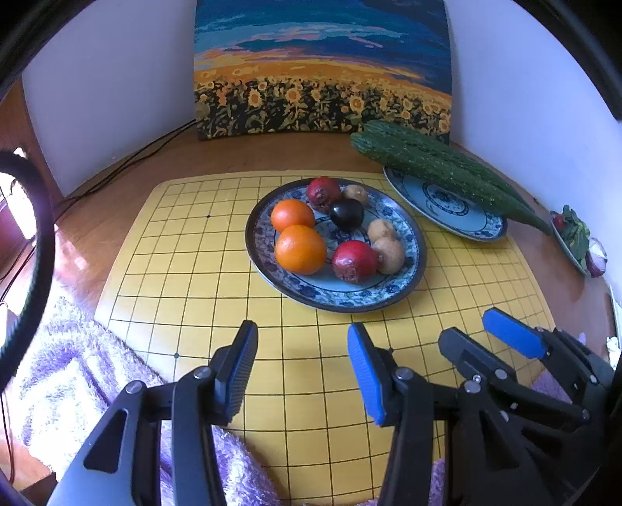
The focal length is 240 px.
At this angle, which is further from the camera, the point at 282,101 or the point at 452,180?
the point at 282,101

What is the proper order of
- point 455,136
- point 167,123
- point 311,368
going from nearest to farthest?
point 311,368
point 167,123
point 455,136

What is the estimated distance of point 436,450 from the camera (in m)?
0.098

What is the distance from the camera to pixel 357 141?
0.772ft

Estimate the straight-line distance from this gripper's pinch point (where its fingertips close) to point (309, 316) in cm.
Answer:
2.7

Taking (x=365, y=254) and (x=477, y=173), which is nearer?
(x=365, y=254)

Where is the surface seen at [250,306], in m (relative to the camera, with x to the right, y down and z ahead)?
(-0.034, 0.028, 0.160)

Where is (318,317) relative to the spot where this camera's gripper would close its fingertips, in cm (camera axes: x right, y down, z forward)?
(1.2, 0.0, 2.7)

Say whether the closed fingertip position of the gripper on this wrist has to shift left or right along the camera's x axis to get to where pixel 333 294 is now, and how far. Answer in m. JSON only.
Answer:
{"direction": "right", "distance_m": 0.023}

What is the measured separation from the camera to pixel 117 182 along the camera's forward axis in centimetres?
27.6

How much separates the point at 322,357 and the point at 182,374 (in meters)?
0.090

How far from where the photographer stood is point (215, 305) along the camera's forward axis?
0.159m

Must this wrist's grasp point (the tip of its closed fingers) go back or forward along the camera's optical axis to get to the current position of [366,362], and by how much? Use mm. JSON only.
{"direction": "back", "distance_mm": 46}

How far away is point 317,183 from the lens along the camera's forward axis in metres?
0.195

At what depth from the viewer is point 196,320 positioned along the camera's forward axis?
0.151m

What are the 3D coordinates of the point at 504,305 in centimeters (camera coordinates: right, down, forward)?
(19.3, 3.7, 16.3)

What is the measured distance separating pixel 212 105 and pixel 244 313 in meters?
0.350

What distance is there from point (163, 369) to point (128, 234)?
0.505 feet

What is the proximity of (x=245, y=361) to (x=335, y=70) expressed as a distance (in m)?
0.427

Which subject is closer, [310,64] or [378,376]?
[378,376]

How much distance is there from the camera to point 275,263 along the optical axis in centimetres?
17.5

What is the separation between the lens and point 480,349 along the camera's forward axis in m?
0.091

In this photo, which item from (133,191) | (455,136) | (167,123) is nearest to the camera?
(133,191)

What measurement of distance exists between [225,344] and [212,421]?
0.079 m

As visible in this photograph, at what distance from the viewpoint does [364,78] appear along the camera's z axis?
0.307 meters

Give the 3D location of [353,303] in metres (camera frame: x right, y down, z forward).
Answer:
(0.035, 0.025, 0.152)

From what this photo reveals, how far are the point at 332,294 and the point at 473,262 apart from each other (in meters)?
0.156
